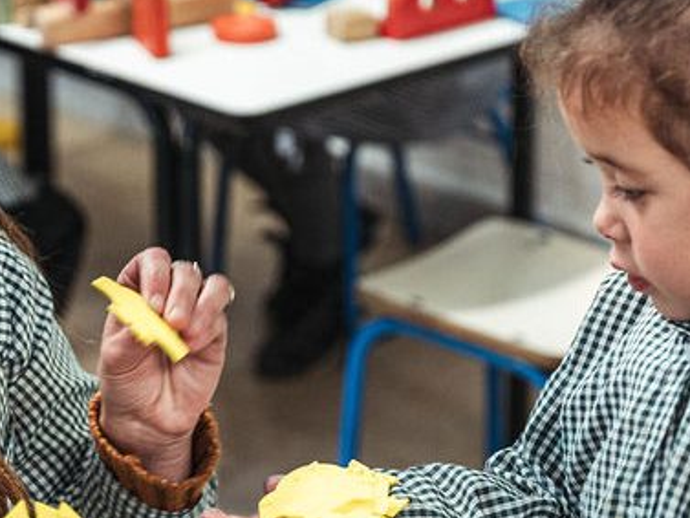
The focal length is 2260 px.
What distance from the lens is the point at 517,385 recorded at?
3.81m

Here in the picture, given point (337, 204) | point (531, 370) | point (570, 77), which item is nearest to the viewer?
point (570, 77)

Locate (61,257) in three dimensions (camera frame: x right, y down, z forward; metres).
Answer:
(-0.50, 0.00, 4.00)

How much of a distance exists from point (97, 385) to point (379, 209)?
3317 mm

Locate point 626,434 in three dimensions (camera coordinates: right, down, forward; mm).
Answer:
(205, 128, 1655)

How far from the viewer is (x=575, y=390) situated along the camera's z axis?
1730 mm

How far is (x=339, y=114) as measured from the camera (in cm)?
350

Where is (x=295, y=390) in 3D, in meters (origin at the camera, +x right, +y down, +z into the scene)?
(-0.09, 0.25, 4.33)

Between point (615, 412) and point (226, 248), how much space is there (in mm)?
3312

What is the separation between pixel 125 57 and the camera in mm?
3573

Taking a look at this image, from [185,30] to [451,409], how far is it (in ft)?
3.14

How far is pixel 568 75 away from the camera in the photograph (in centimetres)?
155

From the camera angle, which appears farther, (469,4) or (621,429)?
(469,4)

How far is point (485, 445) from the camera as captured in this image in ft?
12.2

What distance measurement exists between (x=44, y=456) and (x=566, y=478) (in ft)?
1.45

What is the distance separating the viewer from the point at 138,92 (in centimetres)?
349

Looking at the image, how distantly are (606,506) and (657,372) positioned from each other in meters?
0.10

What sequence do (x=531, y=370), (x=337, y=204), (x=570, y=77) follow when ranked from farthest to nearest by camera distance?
(x=337, y=204) > (x=531, y=370) > (x=570, y=77)

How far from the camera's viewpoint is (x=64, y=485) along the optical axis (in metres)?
1.88

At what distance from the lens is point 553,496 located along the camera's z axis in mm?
1754

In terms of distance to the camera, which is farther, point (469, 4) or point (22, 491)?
point (469, 4)

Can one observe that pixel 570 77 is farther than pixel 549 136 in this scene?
No

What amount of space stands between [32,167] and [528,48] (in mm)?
2999
